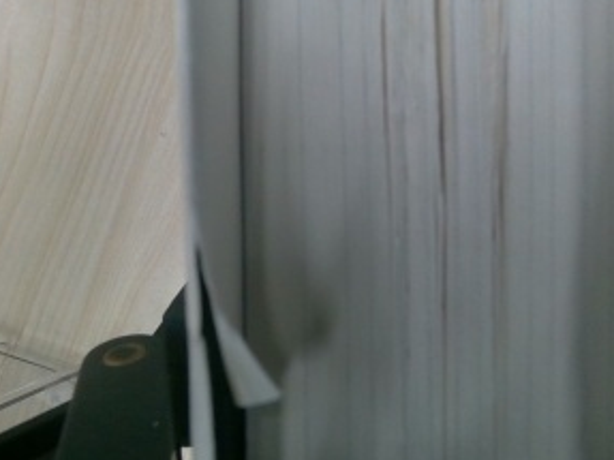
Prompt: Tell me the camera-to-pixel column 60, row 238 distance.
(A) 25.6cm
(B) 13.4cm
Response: A

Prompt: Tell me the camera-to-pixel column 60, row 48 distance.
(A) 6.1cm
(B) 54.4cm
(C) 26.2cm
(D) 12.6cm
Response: C

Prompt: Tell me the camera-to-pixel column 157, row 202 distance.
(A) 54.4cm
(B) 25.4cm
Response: B

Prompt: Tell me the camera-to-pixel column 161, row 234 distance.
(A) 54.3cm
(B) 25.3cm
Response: B

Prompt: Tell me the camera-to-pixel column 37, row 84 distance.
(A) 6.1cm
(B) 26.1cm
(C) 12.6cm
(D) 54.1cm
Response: B

